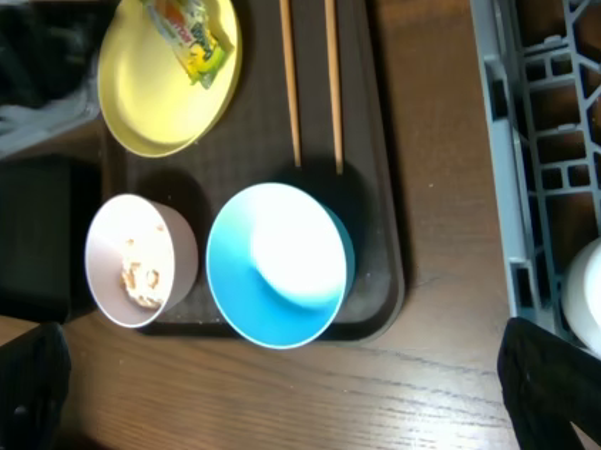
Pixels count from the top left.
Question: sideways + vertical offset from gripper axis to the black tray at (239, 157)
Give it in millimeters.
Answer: left: 33; down: 72

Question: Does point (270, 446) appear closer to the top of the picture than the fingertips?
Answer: no

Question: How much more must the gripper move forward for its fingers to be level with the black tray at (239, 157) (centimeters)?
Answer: 31.4

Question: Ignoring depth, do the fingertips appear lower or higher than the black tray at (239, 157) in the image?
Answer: lower

